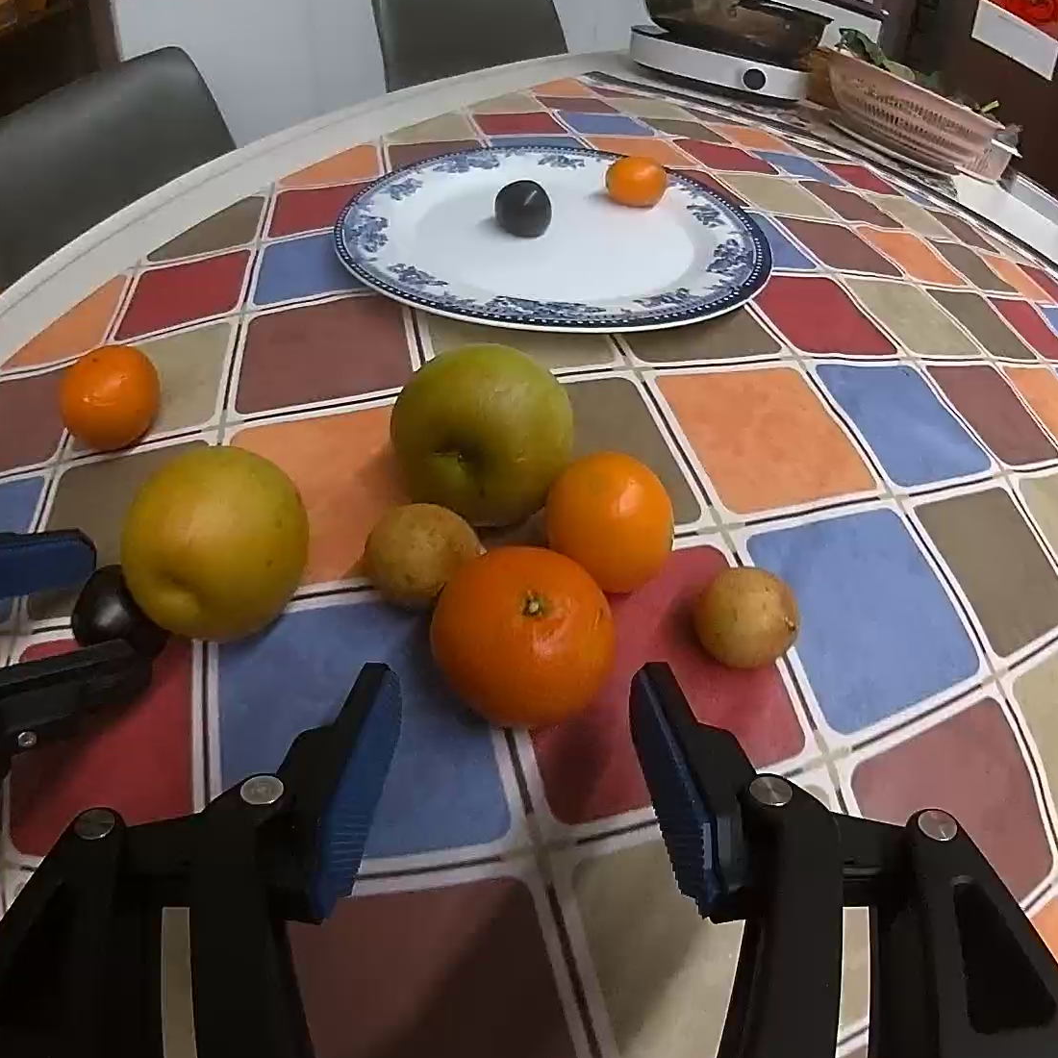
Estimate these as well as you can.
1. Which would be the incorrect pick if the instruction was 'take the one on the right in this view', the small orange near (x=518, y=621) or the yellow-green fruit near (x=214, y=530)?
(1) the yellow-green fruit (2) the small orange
1
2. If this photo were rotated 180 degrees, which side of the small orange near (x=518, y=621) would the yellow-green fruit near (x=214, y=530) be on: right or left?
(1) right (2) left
1
